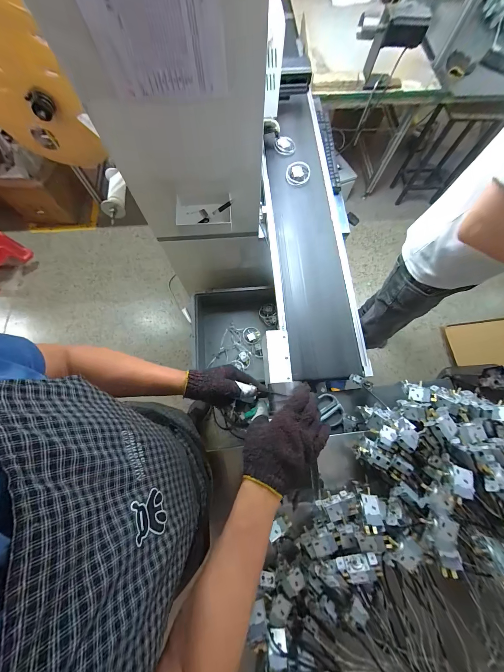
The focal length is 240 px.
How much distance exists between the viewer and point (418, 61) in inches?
41.06

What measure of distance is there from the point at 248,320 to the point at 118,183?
771mm

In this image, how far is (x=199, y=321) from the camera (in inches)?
42.81

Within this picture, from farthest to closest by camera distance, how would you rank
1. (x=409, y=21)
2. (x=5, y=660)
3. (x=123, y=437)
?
(x=409, y=21) → (x=123, y=437) → (x=5, y=660)

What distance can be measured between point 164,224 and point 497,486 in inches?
38.58

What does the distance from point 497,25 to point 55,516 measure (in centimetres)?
257.8

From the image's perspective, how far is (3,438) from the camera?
0.188 meters

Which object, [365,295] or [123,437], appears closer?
[123,437]

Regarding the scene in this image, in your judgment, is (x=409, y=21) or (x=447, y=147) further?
(x=447, y=147)

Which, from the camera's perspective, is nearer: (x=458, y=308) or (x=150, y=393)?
(x=150, y=393)

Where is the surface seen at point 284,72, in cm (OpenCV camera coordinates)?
(11.5, -93.5, 84.3)

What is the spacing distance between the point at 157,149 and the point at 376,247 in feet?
5.392

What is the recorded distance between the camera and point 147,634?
0.217m

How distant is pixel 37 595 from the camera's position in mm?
157

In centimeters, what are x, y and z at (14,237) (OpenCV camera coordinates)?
(-162.8, -67.3, 163.0)

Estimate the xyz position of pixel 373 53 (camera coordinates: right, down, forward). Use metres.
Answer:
(0.514, -1.193, 1.003)

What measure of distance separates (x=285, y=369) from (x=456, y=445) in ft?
1.239

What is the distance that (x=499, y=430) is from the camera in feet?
1.601

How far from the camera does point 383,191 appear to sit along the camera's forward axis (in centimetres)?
187.2

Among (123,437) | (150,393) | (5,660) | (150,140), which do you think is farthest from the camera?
(150,140)

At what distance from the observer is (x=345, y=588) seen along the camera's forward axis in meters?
0.427

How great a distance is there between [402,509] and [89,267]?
6.326 feet

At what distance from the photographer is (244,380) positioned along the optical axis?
1.585 feet
